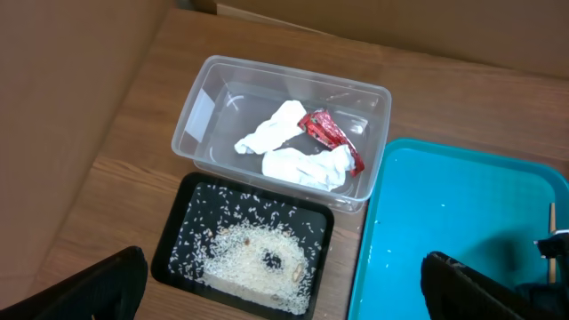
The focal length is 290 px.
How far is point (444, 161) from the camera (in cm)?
50.4
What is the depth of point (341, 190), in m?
0.498
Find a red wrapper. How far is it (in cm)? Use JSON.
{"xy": [316, 124], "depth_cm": 51.0}
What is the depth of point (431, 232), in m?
0.473
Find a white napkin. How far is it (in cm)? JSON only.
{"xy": [316, 172], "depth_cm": 49.3}
